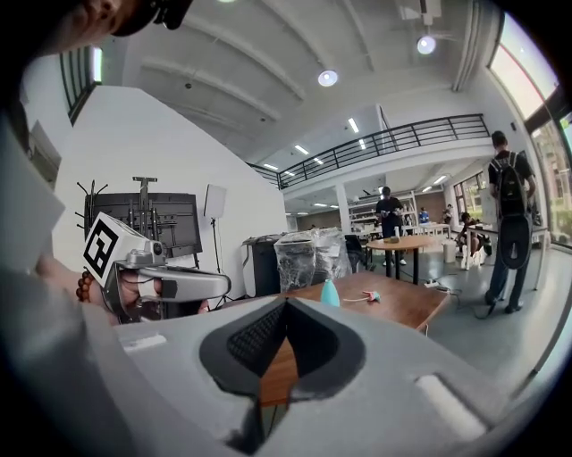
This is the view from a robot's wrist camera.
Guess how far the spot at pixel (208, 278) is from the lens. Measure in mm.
121 mm.
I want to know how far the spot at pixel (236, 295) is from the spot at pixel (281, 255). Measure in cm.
118.9 cm.
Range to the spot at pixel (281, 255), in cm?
110.5 cm.
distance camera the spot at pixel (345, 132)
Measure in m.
4.194 m.
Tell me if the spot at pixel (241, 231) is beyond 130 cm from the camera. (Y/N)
Y.
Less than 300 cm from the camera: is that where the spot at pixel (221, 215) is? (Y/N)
Y.
